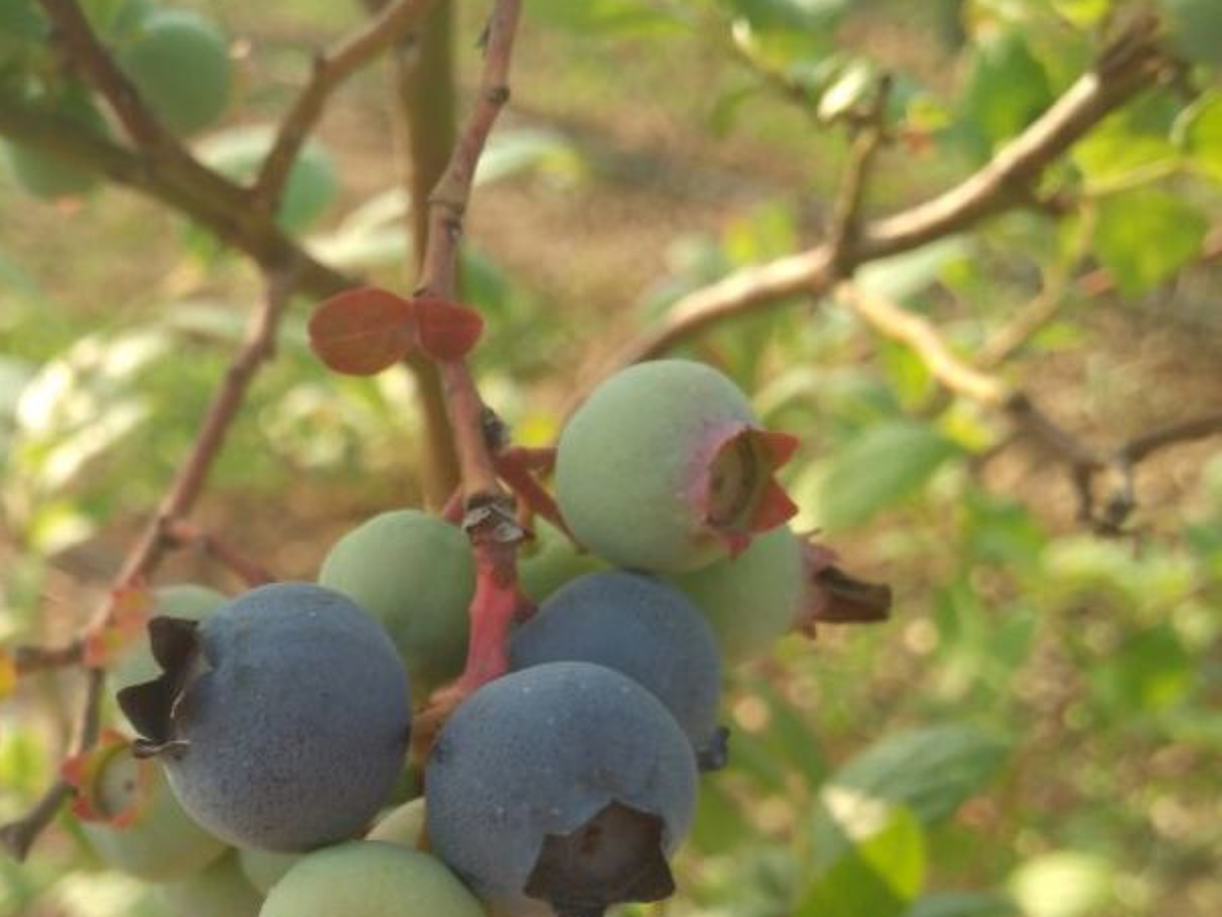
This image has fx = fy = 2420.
The image puts the thin twig @ [917, 219] at a depth of 23 cm.
The image puts point [429, 606] at a depth of 14 cm.
The image puts the ripe blue blueberry @ [278, 717] at a depth of 13 cm.
The image puts the cluster of green berries @ [506, 756] at a depth of 13 cm.
